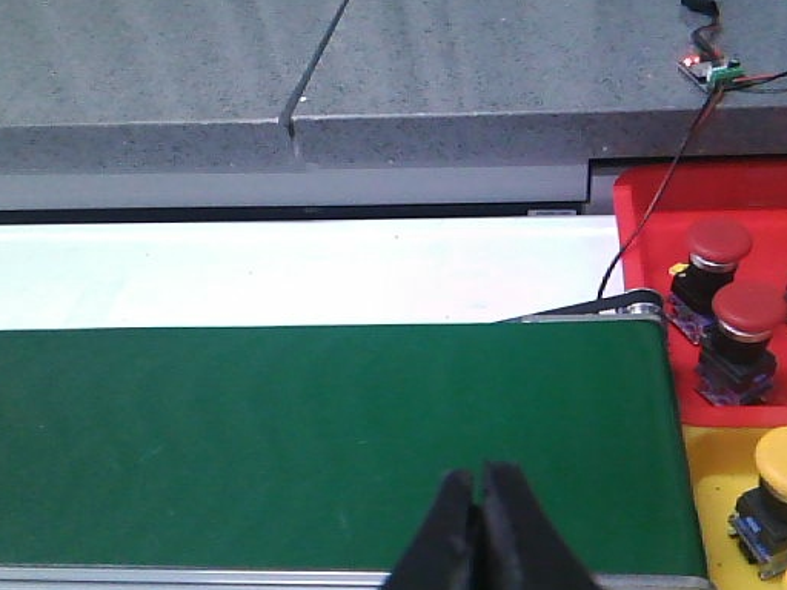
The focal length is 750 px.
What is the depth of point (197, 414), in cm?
38.5
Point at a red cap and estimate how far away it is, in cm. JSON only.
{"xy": [718, 238], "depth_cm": 44.1}
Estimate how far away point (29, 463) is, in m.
0.372
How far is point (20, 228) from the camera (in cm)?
64.1
